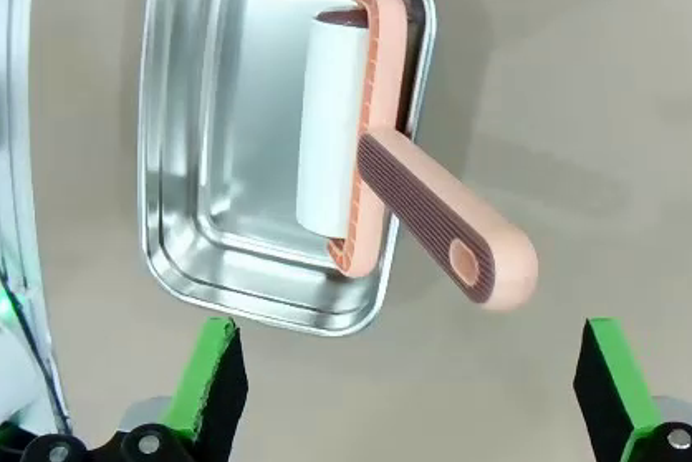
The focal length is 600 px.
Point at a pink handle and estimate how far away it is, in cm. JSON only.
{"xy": [432, 214], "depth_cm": 19.4}
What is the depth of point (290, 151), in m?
0.320
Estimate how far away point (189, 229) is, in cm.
32.0
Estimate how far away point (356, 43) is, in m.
0.251
